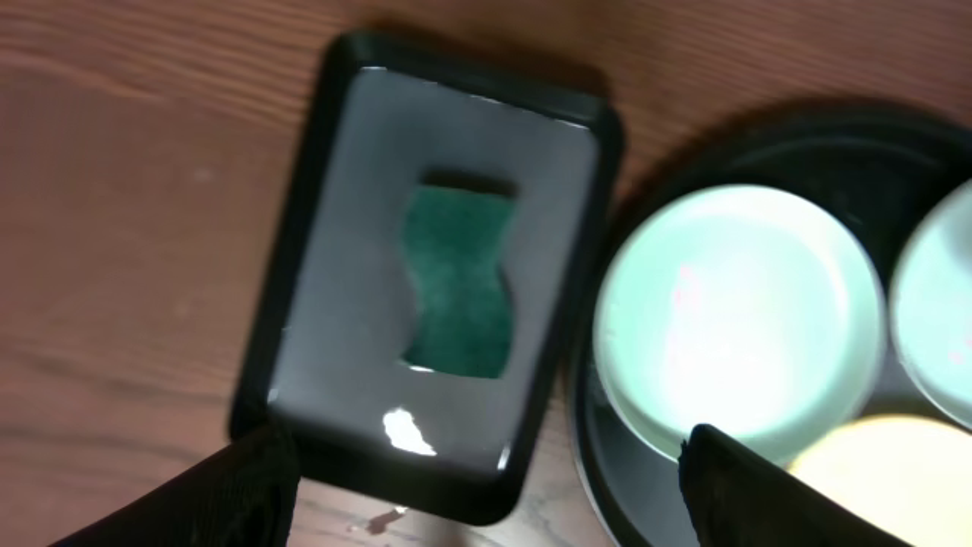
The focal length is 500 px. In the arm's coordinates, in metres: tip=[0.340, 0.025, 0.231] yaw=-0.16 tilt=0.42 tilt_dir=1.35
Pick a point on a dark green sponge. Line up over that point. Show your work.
Dark green sponge: at (457, 218)
Spot straight below the gripper: (477, 314)
Gap right in the picture ≈ -0.013 m
Gap up in the picture ≈ 0.059 m
Picture right, in the arm's axes = (cos(yaw), sin(yaw)) = (cos(-0.16), sin(-0.16)) = (0.987, -0.159)
Picture up, in the arm's axes = (-sin(yaw), cos(yaw)) = (0.159, 0.987)
Move = gap right · picture right + gap up · picture up = -0.013 · (0.987, -0.159) + 0.059 · (0.159, 0.987) = (-0.003, 0.060) m
New position = tip + move = (0.340, 0.025) + (-0.003, 0.060) = (0.337, 0.085) m
Distance to move = √((-0.003)² + 0.060²) = 0.060 m
Already lined up (within 0.02 m)? 0.060 ≥ 0.02, so no
